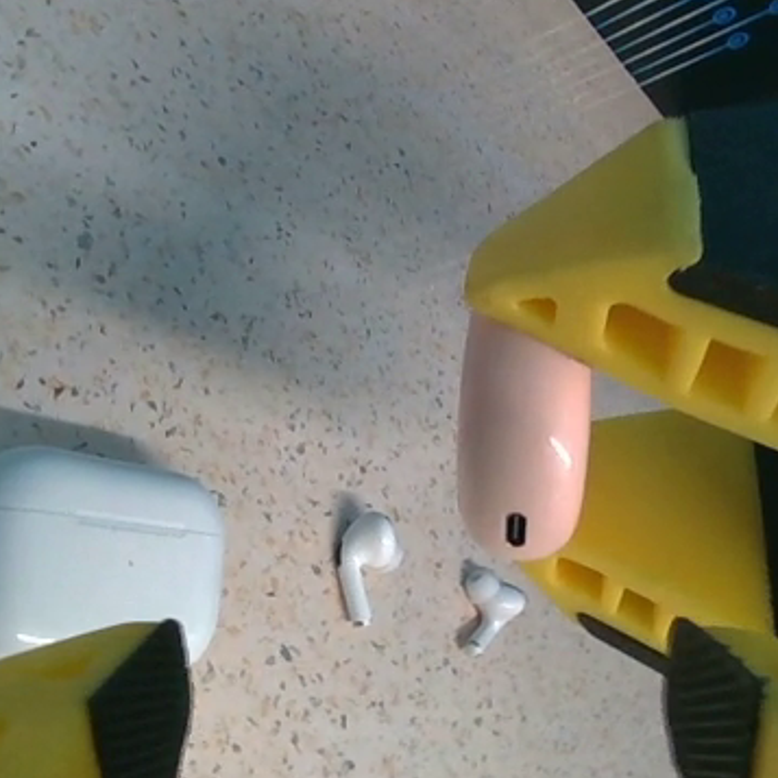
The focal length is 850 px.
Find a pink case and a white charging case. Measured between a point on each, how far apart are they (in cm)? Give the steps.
Pink case: pixel (526, 393), depth ≈ 12.6 cm
White charging case: pixel (70, 543), depth ≈ 15.9 cm
Difference across the image ≈ 8.7 cm
Depth difference = 15.9 − 12.6 = 3.3 cm
Straight-line distance = √(difference across the image² + depth difference²) = √(8.7² + 3.3²) = 9.3 cm
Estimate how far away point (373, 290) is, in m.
0.307
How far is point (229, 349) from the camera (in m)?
0.239
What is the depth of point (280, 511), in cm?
23.9
